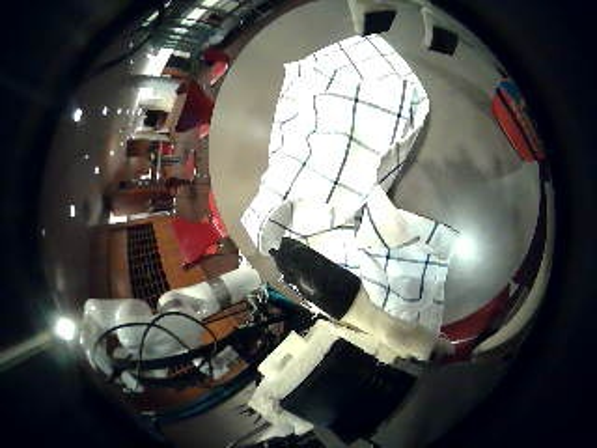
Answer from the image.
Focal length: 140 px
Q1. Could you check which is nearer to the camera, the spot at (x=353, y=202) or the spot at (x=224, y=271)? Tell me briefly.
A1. the spot at (x=353, y=202)

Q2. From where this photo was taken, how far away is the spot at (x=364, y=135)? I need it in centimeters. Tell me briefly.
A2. Approximately 15.0 cm.

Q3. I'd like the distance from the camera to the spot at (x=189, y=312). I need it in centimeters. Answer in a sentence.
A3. That's 24.9 cm.

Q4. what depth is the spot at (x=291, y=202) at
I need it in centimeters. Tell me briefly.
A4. 19.2 cm, roughly.

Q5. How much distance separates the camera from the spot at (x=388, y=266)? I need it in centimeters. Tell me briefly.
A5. About 17.3 cm from the camera.

